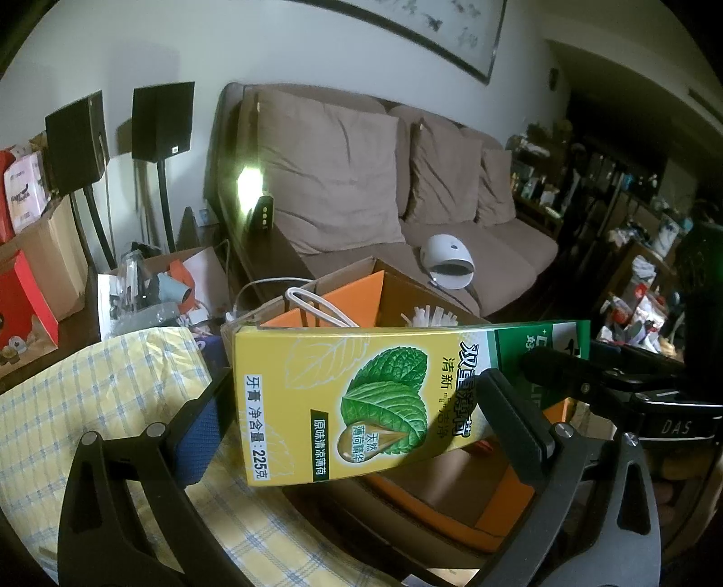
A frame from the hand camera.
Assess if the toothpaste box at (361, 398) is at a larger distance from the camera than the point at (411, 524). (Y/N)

N

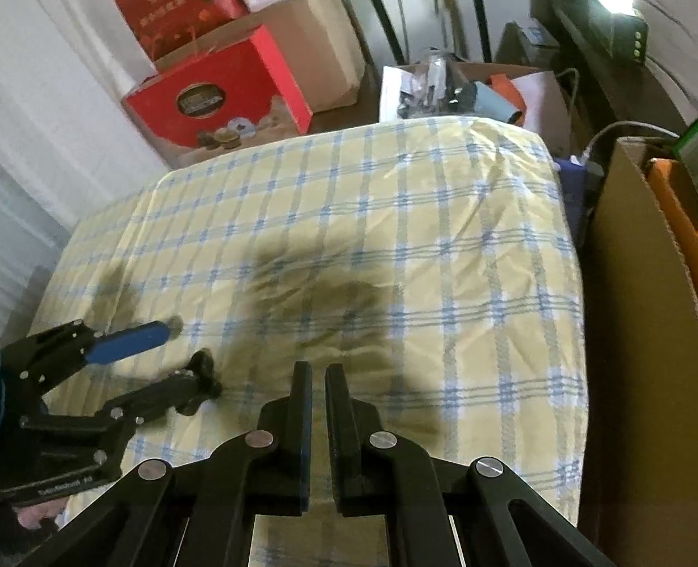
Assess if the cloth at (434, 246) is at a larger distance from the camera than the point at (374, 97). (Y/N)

N

